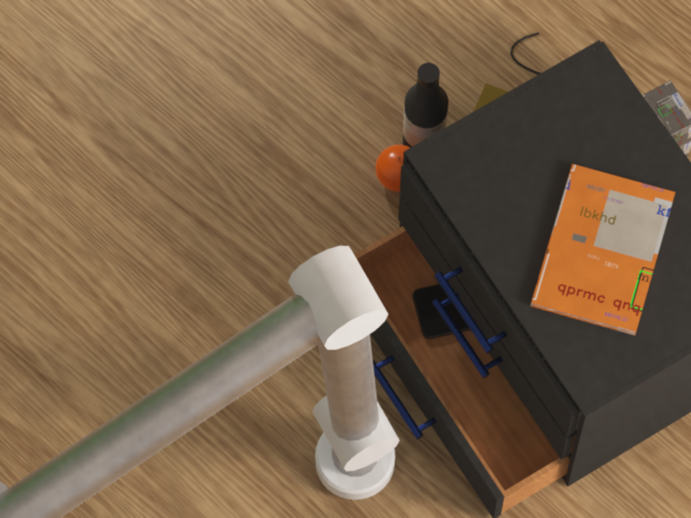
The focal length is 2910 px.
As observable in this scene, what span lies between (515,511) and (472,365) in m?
0.21

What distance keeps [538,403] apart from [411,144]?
0.47 m

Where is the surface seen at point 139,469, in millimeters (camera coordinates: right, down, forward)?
(-279, 285, 3938)

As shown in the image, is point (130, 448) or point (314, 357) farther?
point (314, 357)

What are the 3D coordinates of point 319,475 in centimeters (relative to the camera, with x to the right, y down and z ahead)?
(-3.5, 29.1, 391.9)

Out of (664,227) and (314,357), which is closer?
(664,227)

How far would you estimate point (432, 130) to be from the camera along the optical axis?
4009 millimetres

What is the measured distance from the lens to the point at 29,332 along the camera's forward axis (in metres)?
4.01

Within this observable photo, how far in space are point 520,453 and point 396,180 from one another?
1.383 feet

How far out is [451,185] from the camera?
376.5 centimetres

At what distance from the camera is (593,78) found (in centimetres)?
382.2

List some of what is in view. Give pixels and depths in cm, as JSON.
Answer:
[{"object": "bottle", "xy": [425, 106], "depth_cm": 395.5}]

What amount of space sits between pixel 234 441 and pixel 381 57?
61.1 centimetres

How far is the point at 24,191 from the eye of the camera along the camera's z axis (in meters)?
4.09

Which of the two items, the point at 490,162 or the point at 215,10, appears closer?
the point at 490,162

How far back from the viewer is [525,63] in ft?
13.65

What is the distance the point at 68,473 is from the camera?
131.92 inches

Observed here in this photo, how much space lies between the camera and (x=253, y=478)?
3934mm
